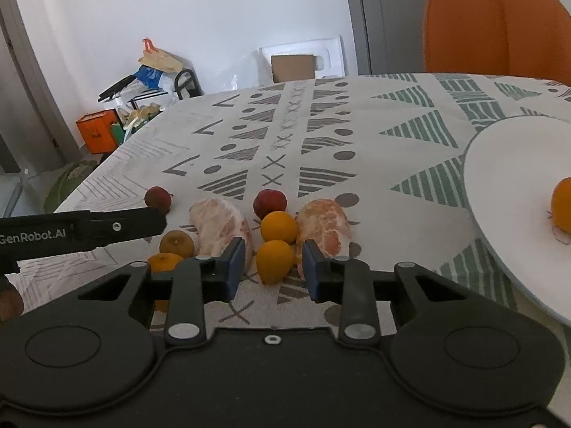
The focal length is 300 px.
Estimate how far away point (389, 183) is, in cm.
22.5
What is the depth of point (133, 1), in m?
1.567
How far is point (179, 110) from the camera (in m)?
0.484
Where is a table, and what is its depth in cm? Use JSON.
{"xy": [365, 117], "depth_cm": 31.4}
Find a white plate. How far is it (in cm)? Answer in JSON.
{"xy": [506, 164], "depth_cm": 17.7}
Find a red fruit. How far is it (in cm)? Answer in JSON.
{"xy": [269, 201], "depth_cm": 22.0}
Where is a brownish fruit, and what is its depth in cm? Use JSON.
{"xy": [177, 243], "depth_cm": 20.2}
